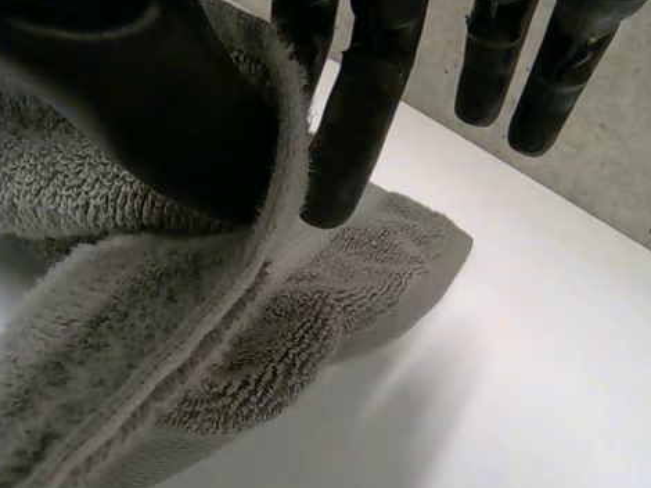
What's the range from the camera to the point at (547, 318)? Reply in plain English.
Answer:
Relative to the camera, the point at (547, 318) sits at a depth of 16.0 inches.
Depth of the point at (637, 452) from the viewer? Reply in plain English.
Answer:
The camera depth at the point at (637, 452) is 12.7 inches.
Looking at this photo, what's the depth of the point at (425, 465)? Reply in plain English.
Answer:
Looking through the camera, the point at (425, 465) is about 10.4 inches away.
Can you tell me which is farther away, the point at (497, 223) or the point at (567, 473)? Reply in plain English.
Answer:
From the camera's viewpoint, the farther of the point at (497, 223) and the point at (567, 473) is the point at (497, 223).
The point at (417, 438) — depth? Reply in plain English.
Answer:
In camera coordinates, the point at (417, 438) has a depth of 10.8 inches.
For this image, determine the depth of the point at (403, 390). Reply in plain English.
Answer:
Measured from the camera, the point at (403, 390) is 11.7 inches away.
The point at (637, 452) from the point at (425, 465), distance? Reply in plain English.
Answer:
The direct distance between the point at (637, 452) and the point at (425, 465) works out to 6.0 inches.
Kindly provide the distance between the point at (417, 438) and the point at (547, 318). Reply in plain English.
Answer:
The 3D distance between the point at (417, 438) and the point at (547, 318) comes to 7.2 inches.
